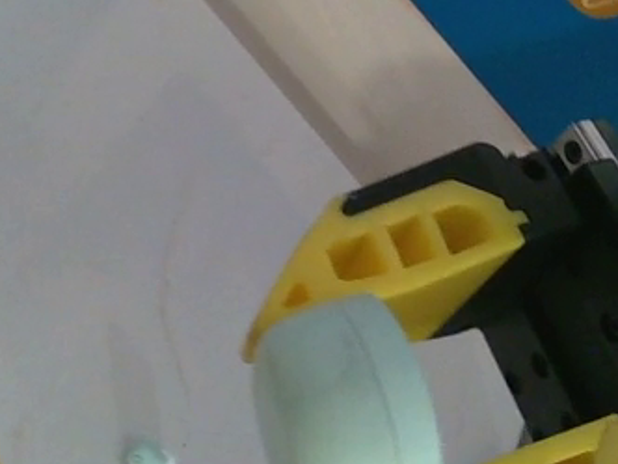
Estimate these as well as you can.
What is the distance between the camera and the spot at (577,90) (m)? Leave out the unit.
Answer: 0.645
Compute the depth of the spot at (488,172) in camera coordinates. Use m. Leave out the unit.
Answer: 0.165
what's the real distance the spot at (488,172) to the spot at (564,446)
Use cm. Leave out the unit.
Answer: 5.9
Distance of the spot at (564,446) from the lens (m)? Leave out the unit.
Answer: 0.141
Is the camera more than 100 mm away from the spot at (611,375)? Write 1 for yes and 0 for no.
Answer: 1
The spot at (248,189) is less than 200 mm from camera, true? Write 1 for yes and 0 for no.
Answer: 0
